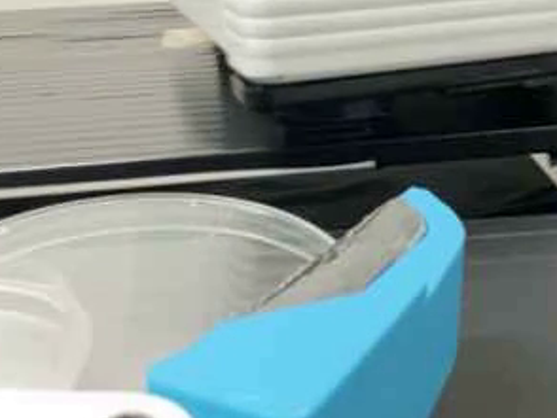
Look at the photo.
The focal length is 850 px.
- closer to viewer the point at (101, 80) vs the point at (533, 112): The point at (533, 112)
- the point at (508, 403) observed depth: 180 mm
- the point at (347, 14) camera distance: 296 mm
- depth of the point at (89, 89): 516 mm
- closer one (the point at (139, 29), the point at (429, 72)): The point at (429, 72)
- Euclidean distance the point at (533, 112) to the point at (139, 29): 428 mm
- 3D distance between the point at (101, 80) and the point at (429, 72): 278 mm
